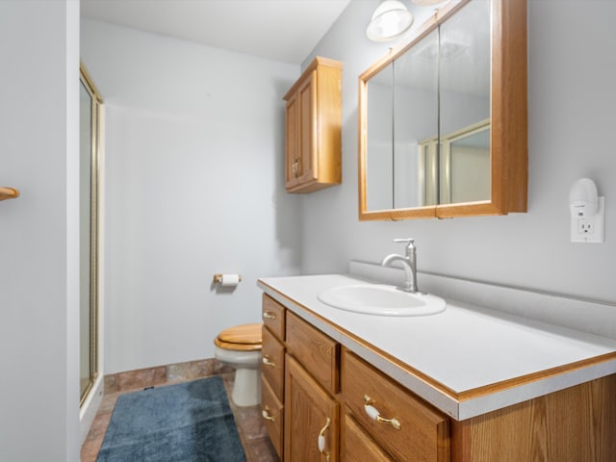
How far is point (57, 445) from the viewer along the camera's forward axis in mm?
1118

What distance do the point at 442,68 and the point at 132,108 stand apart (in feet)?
6.55

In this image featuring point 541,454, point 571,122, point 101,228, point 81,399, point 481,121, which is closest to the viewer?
point 541,454

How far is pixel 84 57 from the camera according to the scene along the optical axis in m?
2.10

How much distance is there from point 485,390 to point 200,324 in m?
2.18

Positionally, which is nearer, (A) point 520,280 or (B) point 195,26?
(A) point 520,280

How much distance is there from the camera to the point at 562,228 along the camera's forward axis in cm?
87

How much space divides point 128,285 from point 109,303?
0.16m

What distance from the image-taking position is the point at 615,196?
0.77 meters

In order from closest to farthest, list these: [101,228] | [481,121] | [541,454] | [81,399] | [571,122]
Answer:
1. [541,454]
2. [571,122]
3. [481,121]
4. [81,399]
5. [101,228]

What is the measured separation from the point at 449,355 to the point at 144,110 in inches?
94.1

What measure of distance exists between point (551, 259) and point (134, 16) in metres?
2.61

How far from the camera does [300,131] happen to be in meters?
2.13

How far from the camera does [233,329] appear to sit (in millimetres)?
2121

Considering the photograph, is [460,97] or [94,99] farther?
[94,99]

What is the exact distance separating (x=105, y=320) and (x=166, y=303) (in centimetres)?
39

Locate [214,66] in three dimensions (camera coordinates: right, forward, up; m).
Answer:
(-0.71, 2.41, 1.24)

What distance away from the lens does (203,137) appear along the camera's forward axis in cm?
238

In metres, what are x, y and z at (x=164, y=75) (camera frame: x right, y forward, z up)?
(-1.03, 2.28, 1.11)

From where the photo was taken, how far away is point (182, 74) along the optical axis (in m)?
2.33

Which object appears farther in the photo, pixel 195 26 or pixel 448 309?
pixel 195 26

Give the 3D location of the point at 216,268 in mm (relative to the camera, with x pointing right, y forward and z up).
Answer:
(-695, 2406, -280)

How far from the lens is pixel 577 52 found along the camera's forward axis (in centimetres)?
84
